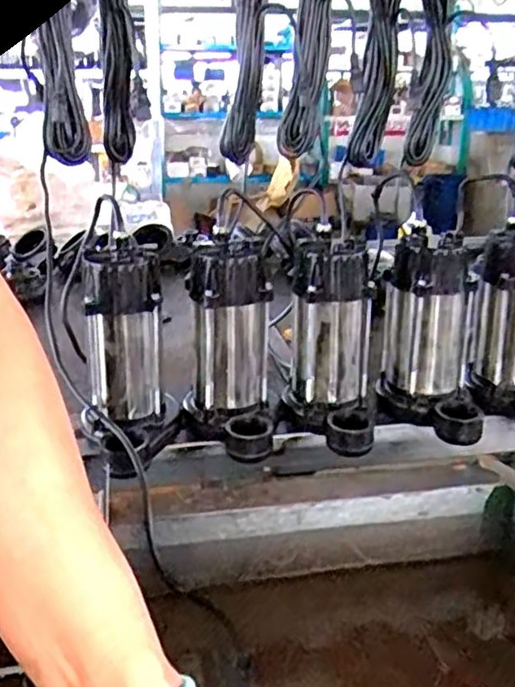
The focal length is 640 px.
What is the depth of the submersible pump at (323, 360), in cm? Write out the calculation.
Edge pixels: (334, 239), (334, 452)
Real size: about 26.1 cm
Apparent size = 452 - 239 = 213 px
Distance = focal length * real size / apparent size = 640 * 26.1 / 213 = 78.4 cm
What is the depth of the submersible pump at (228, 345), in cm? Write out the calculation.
Edge pixels: (231, 229), (233, 457)
Real size: about 27.3 cm
Apparent size = sqrt((233 - 231)^2 + (457 - 229)^2) = 228 px
Distance = focal length * real size / apparent size = 640 * 27.3 / 228 = 76.6 cm
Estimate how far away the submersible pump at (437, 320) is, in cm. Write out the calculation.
Edge pixels: (450, 233), (450, 444)
Real size: about 26.5 cm
Apparent size = 444 - 233 = 211 px
Distance = focal length * real size / apparent size = 640 * 26.5 / 211 = 80.4 cm
